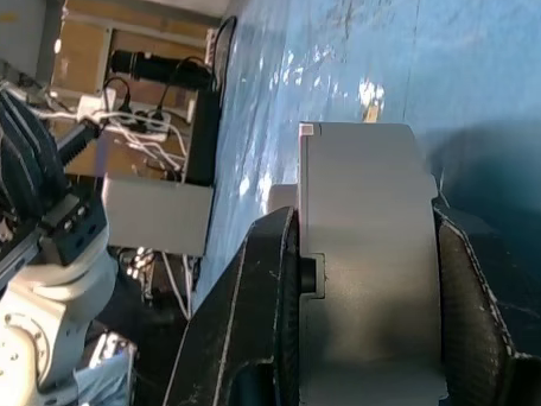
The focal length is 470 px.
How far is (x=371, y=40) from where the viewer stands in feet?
0.678

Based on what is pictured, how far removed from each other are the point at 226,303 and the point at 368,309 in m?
0.025

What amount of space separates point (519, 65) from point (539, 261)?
0.048 m

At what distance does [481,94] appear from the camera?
12.0 centimetres

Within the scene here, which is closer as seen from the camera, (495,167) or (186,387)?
(186,387)

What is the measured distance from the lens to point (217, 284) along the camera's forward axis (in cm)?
7.3

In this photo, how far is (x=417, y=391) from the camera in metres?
0.080

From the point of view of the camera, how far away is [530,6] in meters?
0.106

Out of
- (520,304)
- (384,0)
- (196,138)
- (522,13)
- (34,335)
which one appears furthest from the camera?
(196,138)

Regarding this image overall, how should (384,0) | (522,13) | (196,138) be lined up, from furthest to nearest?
(196,138), (384,0), (522,13)

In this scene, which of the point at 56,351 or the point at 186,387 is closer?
the point at 186,387

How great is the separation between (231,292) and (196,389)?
0.014 metres

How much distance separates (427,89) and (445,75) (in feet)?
0.035

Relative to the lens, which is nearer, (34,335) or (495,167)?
(495,167)

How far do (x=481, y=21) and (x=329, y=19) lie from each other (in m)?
0.164

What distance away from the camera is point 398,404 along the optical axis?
8.2 cm

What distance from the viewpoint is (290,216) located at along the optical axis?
8.9cm

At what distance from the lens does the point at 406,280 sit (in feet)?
0.258

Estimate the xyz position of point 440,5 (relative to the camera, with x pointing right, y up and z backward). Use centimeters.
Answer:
(5.7, 6.6, -15.0)

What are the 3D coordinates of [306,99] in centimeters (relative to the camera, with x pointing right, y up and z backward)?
(2.4, 6.7, -29.9)

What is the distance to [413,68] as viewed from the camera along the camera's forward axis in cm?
16.3

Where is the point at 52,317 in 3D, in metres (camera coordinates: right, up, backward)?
(-0.148, -0.078, -0.334)
